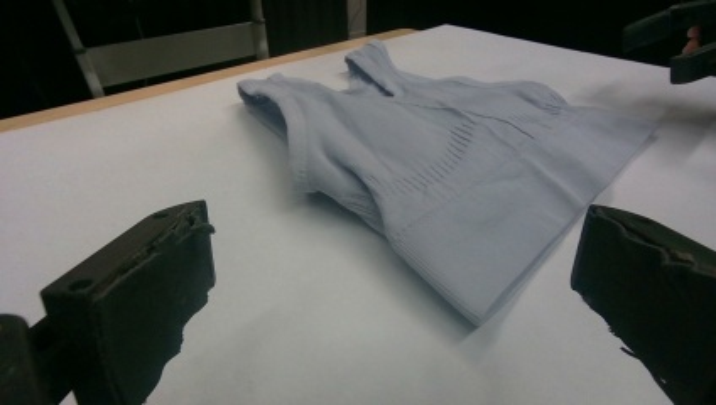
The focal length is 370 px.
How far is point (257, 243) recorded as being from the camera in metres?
0.222

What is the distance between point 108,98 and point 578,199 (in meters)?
0.518

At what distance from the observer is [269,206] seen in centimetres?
25.2

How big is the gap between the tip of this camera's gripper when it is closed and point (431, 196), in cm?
10.8

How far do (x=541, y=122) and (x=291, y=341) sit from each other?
27.4 cm

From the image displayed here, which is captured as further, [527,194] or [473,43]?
[473,43]

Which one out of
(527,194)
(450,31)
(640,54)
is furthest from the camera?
(450,31)

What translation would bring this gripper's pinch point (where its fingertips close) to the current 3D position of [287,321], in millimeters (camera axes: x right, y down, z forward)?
(-44, 51, 65)

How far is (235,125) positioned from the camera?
35.2cm

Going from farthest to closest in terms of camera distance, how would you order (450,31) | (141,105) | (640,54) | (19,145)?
(450,31), (640,54), (141,105), (19,145)

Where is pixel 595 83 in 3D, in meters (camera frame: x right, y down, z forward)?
(0.294, -0.148, 0.451)

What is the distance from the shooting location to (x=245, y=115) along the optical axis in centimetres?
37.1

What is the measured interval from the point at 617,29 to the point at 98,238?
0.743 metres

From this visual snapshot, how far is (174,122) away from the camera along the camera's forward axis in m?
0.357

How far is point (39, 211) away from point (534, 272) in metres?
0.318

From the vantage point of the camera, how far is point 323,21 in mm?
2323

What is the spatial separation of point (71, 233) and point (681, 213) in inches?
15.81

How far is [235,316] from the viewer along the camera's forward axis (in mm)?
181

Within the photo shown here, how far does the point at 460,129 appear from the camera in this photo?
10.58 inches

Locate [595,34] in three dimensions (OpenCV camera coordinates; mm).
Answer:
(397, -283, 609)

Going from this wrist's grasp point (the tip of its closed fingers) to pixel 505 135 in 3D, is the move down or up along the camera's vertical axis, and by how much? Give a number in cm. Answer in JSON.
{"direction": "up", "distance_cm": 5.6}

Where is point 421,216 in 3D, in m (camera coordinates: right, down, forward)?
(0.035, 0.008, 0.202)

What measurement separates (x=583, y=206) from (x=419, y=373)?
0.536 feet

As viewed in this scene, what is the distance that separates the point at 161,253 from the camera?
0.070 metres

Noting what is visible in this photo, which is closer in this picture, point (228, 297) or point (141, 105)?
point (228, 297)

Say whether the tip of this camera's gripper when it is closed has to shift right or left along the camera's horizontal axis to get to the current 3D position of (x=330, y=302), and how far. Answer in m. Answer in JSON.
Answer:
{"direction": "left", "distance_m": 0.024}

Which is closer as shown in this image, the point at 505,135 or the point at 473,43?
the point at 505,135
